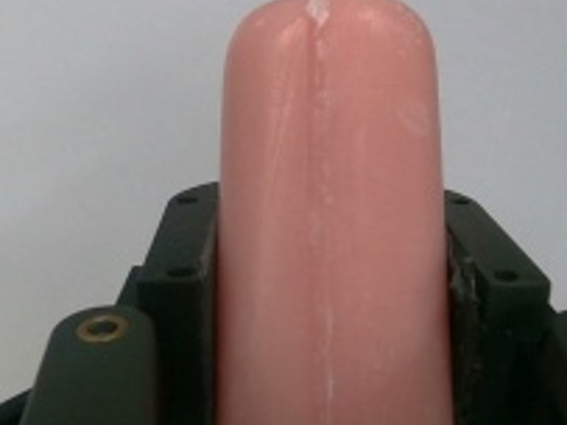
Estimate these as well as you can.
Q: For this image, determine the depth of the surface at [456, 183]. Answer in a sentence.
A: The z-distance from the camera to the surface at [456, 183] is 0.233 metres.
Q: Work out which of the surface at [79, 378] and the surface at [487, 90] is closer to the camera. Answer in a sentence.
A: Looking at the surface at [79, 378] and the surface at [487, 90], the camera sits closer to the surface at [79, 378].
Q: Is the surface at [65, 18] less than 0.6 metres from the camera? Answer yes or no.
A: yes
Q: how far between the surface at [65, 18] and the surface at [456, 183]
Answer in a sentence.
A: Taking depth into account, the surface at [65, 18] and the surface at [456, 183] are 0.175 metres apart.
